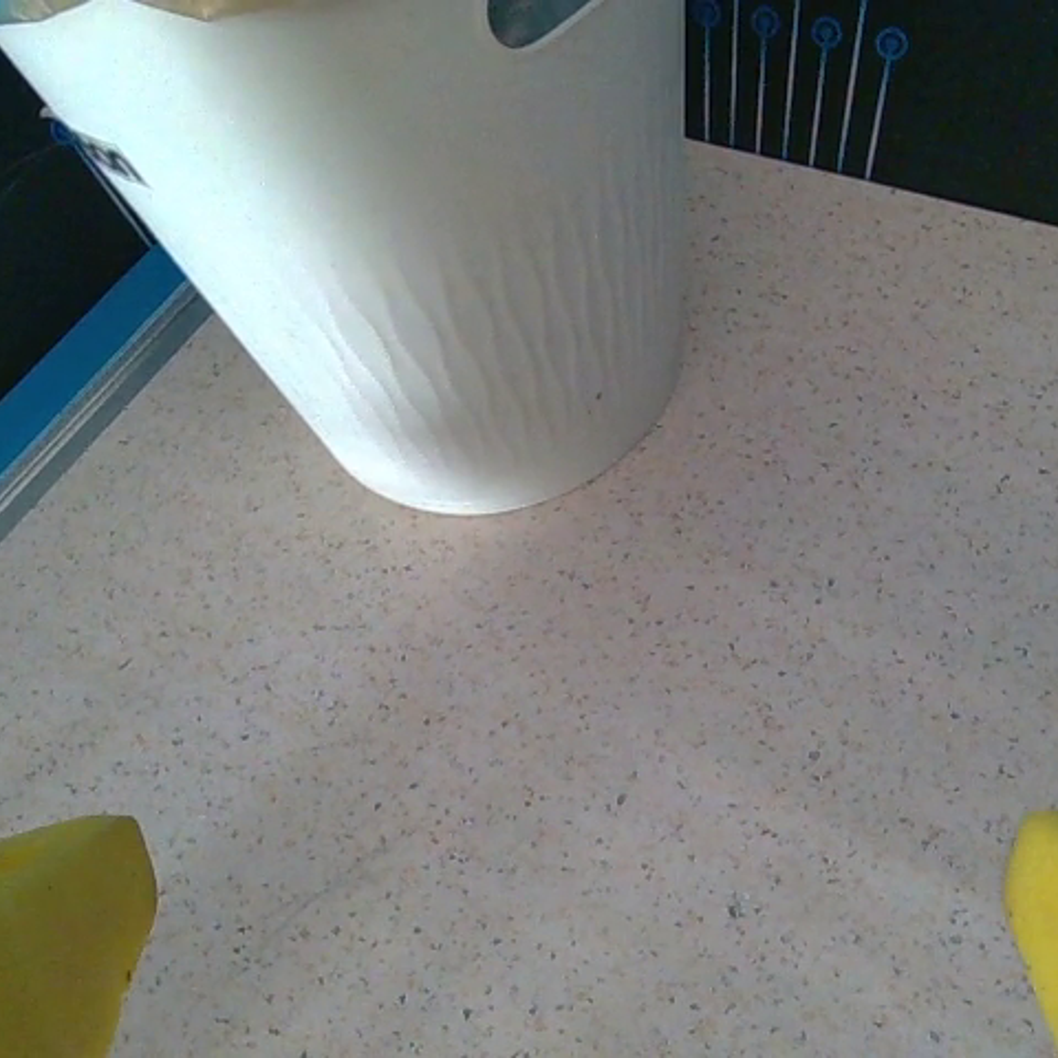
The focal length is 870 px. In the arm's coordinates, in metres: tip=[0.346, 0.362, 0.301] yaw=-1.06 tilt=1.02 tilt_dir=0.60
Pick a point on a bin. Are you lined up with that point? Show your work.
Bin: at (450, 265)
Going straight down, the gripper lands at: (683, 1008)
Offset right in the image ~ -0.057 m
Offset up in the image ~ 0.225 m
Image right, in the arm's axes = (cos(yaw), sin(yaw)) = (cos(-1.06), sin(-1.06)) = (0.489, -0.872)
Image up, in the arm's axes = (-sin(yaw), cos(yaw)) = (0.872, 0.489)
Move = offset right * image right + offset up * image up = -0.057 * (0.489, -0.872) + 0.225 * (0.872, 0.489) = (0.168, 0.160) m
New position = tip + move = (0.346, 0.362) + (0.168, 0.160) = (0.514, 0.522) m
Length of the move = sqrt(0.168**2 + 0.160**2) = 0.232 m
Lined up (within 0.02 m)? 0.232 >= 0.02, so no
